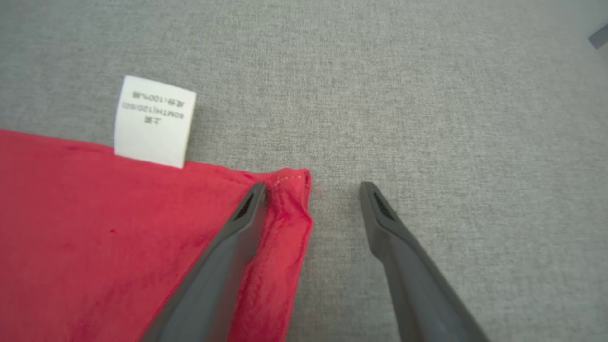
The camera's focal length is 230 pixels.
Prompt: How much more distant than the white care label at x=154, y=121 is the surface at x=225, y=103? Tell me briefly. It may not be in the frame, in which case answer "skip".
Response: Looks like 2.2 cm.

